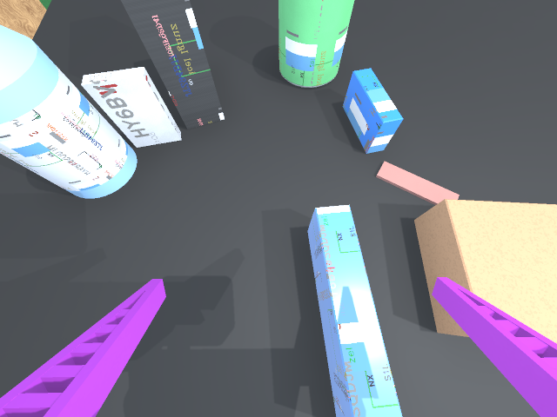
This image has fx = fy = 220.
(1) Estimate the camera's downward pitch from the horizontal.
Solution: approx. 65°
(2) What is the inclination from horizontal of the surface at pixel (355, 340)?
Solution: approx. 0°
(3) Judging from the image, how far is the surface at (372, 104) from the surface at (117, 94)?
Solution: approx. 21.7 cm
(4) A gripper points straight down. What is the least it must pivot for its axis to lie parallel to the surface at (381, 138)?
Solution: approx. 0°
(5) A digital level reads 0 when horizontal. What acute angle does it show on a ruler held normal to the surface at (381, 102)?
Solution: approx. 90°
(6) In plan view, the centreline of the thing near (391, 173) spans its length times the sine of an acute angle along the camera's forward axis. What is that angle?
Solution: approx. 32°
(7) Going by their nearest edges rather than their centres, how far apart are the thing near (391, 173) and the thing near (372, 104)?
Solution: approx. 1.4 cm
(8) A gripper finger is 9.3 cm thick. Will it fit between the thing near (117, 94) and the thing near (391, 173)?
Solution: yes
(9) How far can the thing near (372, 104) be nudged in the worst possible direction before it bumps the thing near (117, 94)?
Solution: approx. 18.4 cm
